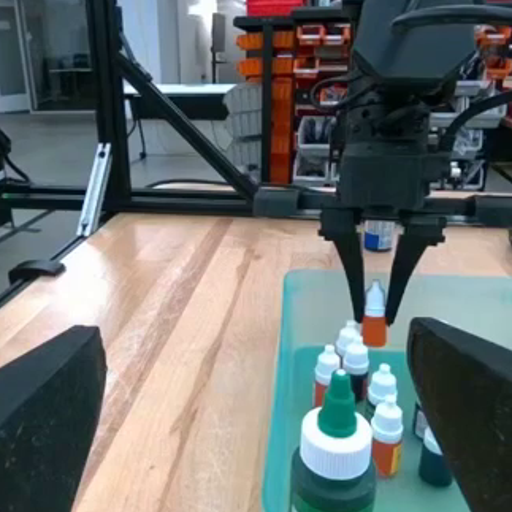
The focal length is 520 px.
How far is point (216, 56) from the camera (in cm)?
433.1
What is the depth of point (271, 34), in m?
2.190
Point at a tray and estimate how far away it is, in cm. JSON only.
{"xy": [498, 308], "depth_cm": 38.8}
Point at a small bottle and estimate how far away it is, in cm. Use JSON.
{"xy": [389, 428], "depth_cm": 28.9}
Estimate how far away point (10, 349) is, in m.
0.438
